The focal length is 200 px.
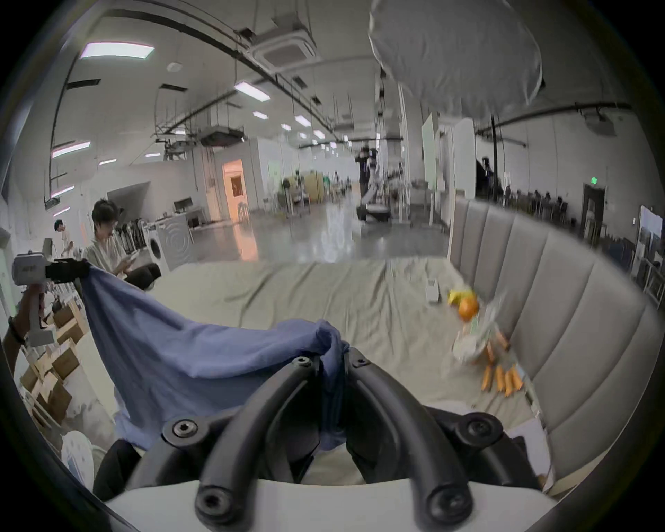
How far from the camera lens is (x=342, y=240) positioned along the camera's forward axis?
3.183 meters

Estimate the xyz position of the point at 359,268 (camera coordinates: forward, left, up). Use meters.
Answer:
(1.003, -0.136, -0.011)

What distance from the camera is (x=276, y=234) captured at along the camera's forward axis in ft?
13.261

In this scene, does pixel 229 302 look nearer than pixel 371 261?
Yes

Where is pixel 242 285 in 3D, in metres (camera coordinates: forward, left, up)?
(0.929, 0.458, -0.099)

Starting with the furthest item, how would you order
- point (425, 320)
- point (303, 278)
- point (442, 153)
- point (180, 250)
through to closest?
point (442, 153) → point (180, 250) → point (303, 278) → point (425, 320)

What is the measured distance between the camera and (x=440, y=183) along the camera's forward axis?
3.073 meters

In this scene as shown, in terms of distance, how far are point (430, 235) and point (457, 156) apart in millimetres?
1400

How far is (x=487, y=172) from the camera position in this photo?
3214mm

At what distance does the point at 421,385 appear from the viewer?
391 millimetres

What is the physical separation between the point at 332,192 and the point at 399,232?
4.527 m

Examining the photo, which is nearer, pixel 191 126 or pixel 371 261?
pixel 371 261

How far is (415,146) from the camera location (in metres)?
4.695

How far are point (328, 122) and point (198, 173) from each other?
557.2cm

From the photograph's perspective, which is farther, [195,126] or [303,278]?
[195,126]

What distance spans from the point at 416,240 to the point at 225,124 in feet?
25.370

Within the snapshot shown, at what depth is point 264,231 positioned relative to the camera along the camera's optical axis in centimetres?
441.0

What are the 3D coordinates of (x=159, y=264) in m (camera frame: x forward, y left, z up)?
(2.200, 2.603, 0.025)

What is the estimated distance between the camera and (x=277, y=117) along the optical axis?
5967 millimetres

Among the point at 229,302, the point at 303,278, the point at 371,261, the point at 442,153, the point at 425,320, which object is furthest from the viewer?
the point at 442,153

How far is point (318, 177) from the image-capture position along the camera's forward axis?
6754mm

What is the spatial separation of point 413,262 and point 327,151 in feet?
23.463

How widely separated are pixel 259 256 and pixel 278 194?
466.1cm
